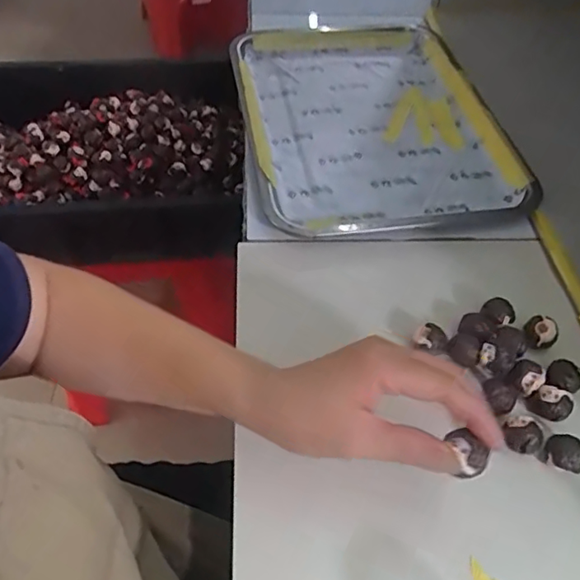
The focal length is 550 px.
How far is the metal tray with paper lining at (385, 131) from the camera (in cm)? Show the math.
Edges: (257, 182), (538, 182)
Real span ≈ 30.7 cm
Span in the image = 538 - 257 = 281 px
Distance from the camera = focal length × real span / span in the image = 550 × 30.7 / 281 = 60.1 cm
